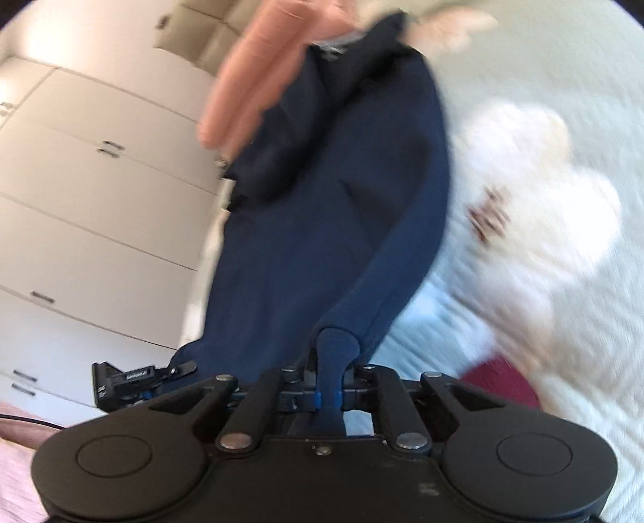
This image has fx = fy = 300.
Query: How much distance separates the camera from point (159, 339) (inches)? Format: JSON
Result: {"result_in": 48.5}
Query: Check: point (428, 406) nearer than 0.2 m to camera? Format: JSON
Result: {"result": true}
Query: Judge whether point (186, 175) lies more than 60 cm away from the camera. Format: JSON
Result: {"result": true}
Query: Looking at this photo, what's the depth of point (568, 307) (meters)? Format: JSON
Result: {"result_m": 0.128}
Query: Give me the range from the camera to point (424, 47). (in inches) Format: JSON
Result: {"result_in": 12.2}
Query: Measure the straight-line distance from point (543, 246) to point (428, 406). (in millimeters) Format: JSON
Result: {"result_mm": 140}
